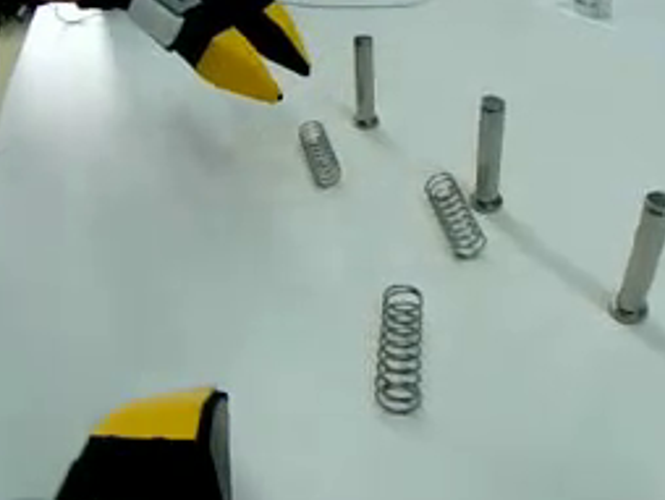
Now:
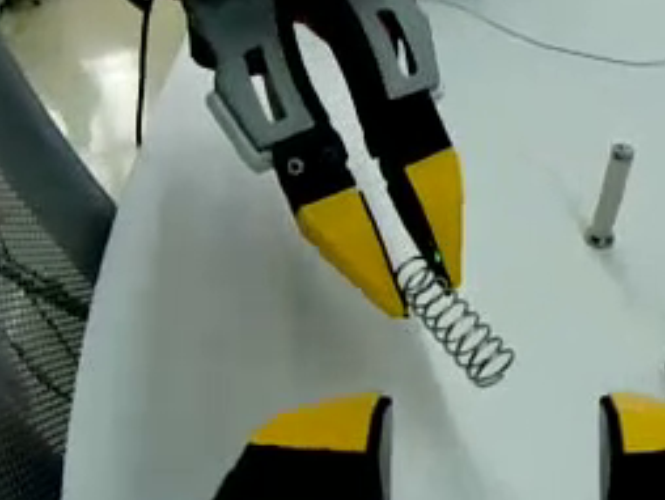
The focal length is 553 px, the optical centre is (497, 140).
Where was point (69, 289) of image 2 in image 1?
out of view
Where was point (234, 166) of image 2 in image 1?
[64, 137]
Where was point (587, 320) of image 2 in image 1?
[356, 177]
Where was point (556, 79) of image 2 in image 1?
[328, 27]
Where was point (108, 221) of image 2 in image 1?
out of view
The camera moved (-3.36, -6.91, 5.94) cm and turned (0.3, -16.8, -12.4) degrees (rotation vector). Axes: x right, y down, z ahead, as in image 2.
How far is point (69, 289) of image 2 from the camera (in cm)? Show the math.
In image 1: out of view, so can't triangulate
Depth ≈ 22.3 cm
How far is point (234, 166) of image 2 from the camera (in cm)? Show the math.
In image 1: (64, 137)
Lens distortion: too large to triangulate
Depth ≈ 30.7 cm
